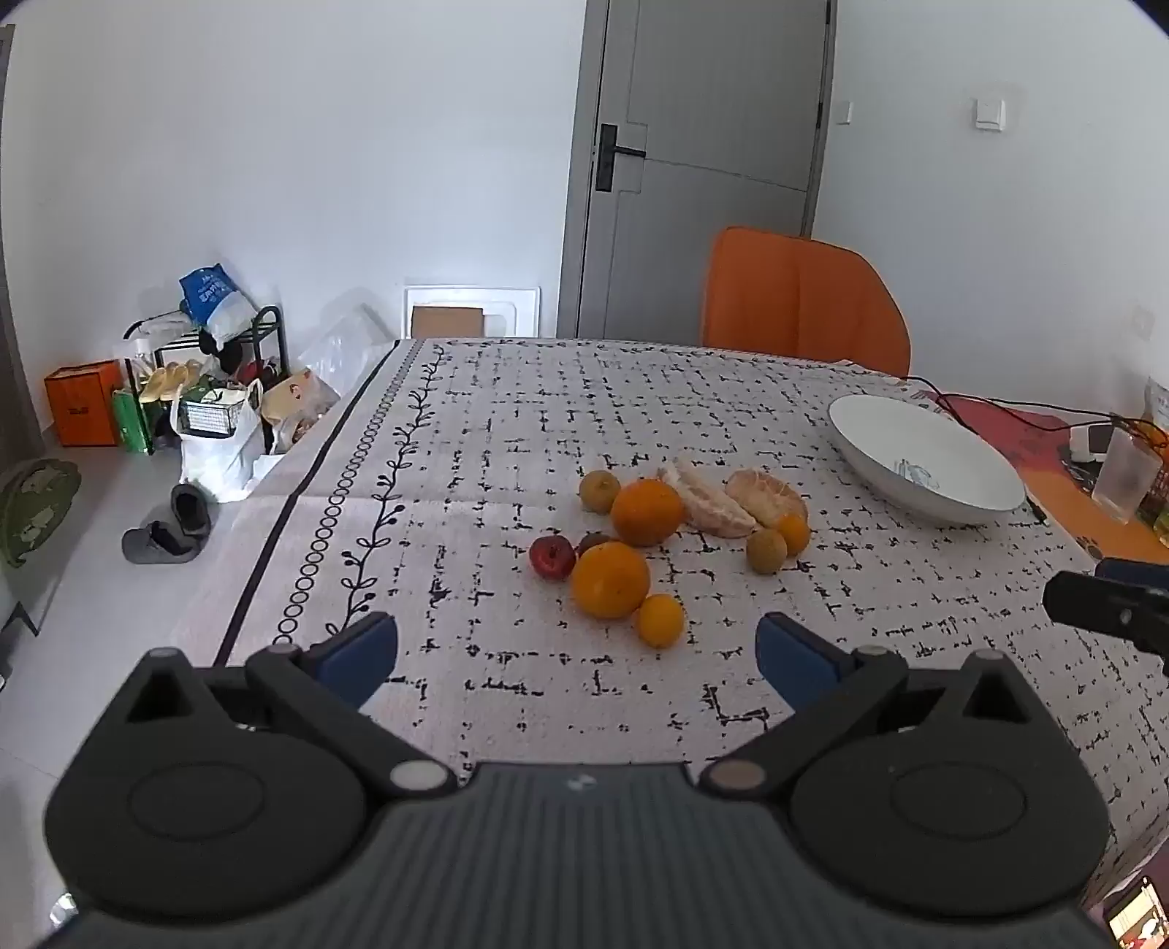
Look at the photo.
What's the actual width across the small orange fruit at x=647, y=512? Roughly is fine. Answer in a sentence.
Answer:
The width of the small orange fruit at x=647, y=512 is 42 millimeters.
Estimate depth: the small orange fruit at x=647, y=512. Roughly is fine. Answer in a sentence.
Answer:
Measured from the camera, the small orange fruit at x=647, y=512 is 309 millimeters away.
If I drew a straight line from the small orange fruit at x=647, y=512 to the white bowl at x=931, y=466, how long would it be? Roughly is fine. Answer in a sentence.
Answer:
The actual distance between the small orange fruit at x=647, y=512 and the white bowl at x=931, y=466 is close to 337 millimeters.
